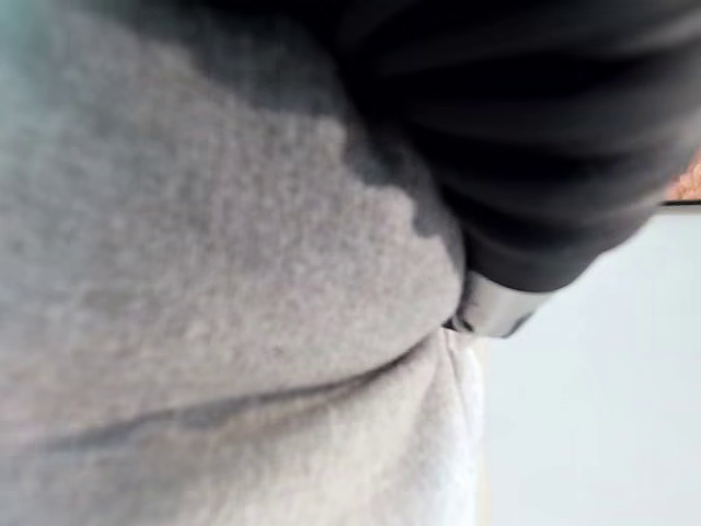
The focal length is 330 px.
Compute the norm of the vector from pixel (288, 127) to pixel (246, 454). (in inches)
That's roughly 2.4 inches.

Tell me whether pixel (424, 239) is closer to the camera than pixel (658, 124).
no

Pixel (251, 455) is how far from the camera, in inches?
Roughly 2.6 inches from the viewpoint.

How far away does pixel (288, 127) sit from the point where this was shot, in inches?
2.1 inches, roughly.

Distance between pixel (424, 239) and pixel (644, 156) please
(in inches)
1.4 inches

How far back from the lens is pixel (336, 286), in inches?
Depth: 2.5 inches.

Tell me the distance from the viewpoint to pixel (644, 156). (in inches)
1.9 inches, roughly.

